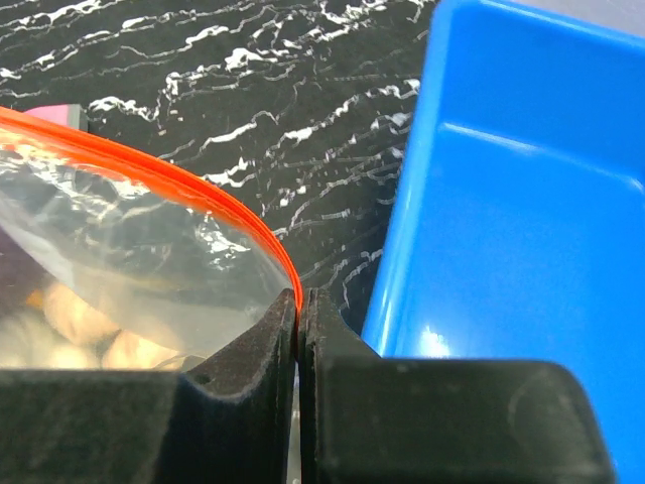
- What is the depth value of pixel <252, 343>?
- 9.4 cm, roughly.
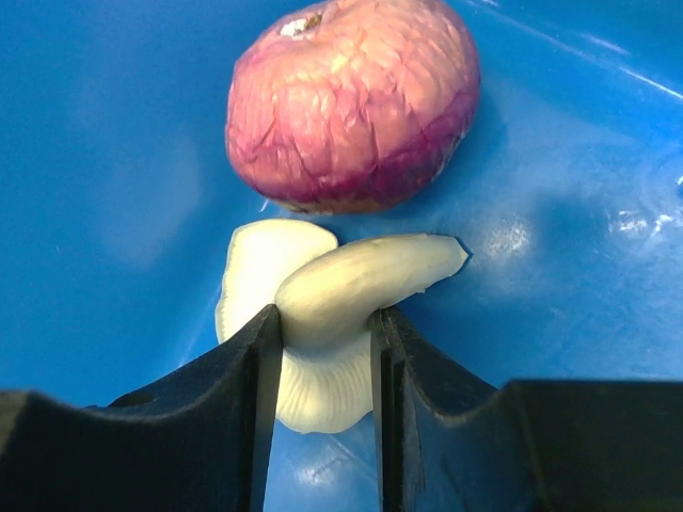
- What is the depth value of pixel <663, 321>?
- 13.1 cm, roughly.
